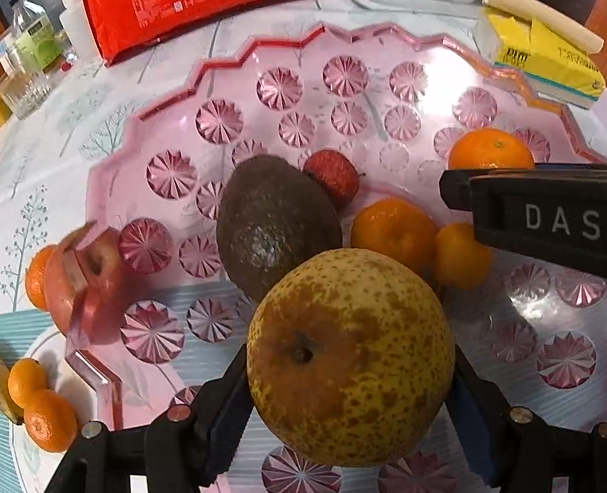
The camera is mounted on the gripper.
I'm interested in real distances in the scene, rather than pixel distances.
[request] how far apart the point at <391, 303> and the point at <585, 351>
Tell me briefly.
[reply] Roughly 0.103 meters.
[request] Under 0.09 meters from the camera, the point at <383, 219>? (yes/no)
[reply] no
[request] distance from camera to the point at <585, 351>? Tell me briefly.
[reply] 0.093 meters from the camera.
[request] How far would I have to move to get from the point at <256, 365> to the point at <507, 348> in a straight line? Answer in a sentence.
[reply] That's roughly 0.116 meters.
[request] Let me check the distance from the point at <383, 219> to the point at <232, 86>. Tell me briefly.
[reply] ~0.122 meters
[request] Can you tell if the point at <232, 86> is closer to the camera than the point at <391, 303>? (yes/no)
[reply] no
